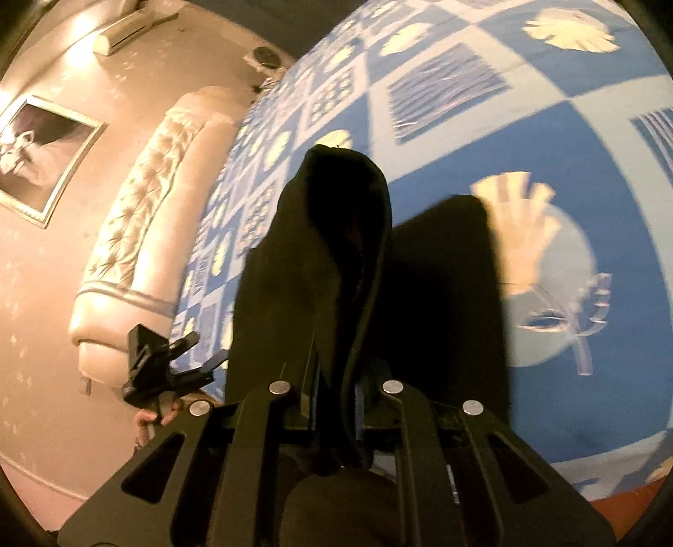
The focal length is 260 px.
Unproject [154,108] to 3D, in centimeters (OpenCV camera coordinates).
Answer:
(-138.4, -122.7, 128.4)

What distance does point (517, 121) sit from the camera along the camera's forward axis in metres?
0.163

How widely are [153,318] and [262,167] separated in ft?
2.640

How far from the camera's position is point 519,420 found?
11.1 centimetres

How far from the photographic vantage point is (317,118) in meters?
0.509

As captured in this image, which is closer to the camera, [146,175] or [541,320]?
[541,320]

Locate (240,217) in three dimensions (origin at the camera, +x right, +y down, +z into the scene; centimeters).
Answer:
(-27.5, -15.4, 68.5)

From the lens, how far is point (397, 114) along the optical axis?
29.7 centimetres

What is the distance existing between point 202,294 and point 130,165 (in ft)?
4.118

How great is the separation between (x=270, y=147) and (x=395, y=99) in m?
0.525

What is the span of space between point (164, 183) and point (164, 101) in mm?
956

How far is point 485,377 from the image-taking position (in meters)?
0.123

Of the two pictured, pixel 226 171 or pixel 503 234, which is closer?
pixel 503 234

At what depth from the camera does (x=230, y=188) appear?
3.238ft

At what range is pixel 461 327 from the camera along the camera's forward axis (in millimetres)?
140

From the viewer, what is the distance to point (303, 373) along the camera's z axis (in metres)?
0.083

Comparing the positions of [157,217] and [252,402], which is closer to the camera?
[252,402]

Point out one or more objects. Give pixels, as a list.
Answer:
- black pants (337,261)
